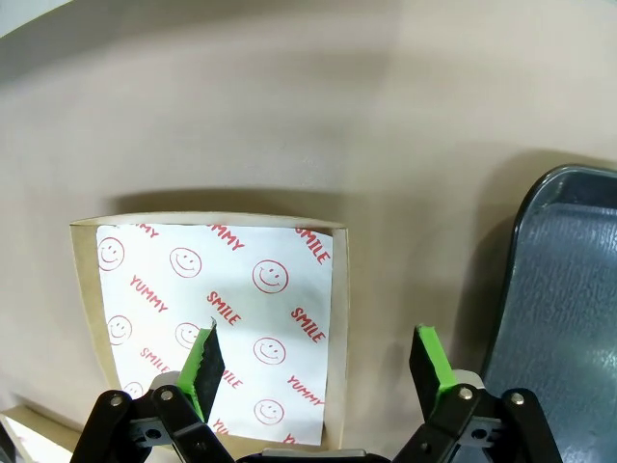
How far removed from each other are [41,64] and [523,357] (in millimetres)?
334

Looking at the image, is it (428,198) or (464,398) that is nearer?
(464,398)

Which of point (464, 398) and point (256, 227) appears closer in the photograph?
point (464, 398)

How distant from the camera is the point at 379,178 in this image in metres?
0.15

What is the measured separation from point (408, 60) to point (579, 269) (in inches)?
5.41

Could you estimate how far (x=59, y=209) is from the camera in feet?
0.57

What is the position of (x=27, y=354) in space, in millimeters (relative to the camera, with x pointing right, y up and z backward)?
(-242, -98, -218)

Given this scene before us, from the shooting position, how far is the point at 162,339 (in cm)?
18.7

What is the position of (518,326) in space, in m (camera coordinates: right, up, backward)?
(0.110, -0.045, -0.157)

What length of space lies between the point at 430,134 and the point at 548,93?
67mm

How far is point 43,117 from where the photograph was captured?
159mm

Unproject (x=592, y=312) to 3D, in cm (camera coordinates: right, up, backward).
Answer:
(16.2, -4.1, -15.0)

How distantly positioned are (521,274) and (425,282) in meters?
0.05

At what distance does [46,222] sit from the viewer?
17.8cm

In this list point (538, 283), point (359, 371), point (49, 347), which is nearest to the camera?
point (538, 283)

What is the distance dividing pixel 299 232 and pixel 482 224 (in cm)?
8.7

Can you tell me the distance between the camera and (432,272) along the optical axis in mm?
160

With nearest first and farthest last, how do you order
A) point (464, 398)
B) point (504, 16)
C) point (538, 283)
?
point (464, 398)
point (504, 16)
point (538, 283)

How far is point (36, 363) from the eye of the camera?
0.717ft

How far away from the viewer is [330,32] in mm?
135

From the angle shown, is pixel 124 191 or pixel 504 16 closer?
pixel 504 16

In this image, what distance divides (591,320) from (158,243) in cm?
24.6

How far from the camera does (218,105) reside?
0.15 m
